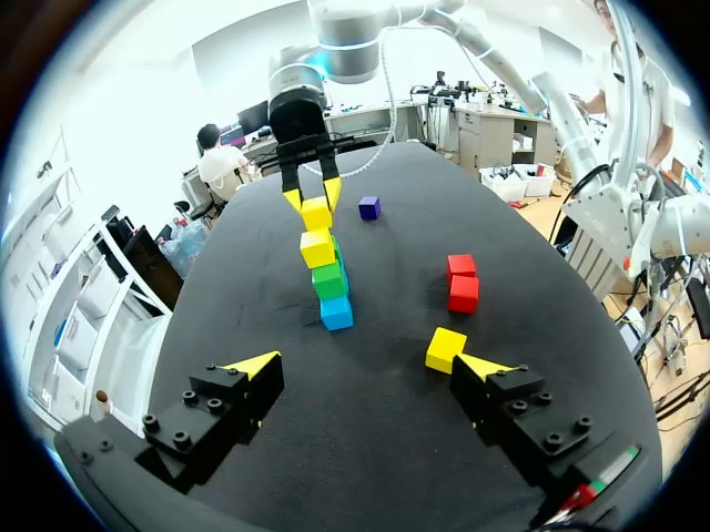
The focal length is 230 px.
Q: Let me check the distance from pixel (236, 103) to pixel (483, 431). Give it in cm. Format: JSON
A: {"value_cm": 330.9}
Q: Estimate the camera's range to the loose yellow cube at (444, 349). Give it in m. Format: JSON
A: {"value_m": 0.194}
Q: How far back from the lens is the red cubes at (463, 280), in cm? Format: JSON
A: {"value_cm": 24.5}
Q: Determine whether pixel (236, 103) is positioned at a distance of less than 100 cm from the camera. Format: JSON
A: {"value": false}
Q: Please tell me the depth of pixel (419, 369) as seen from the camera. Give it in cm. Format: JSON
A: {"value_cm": 21.4}
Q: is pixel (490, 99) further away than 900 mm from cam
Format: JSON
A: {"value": true}
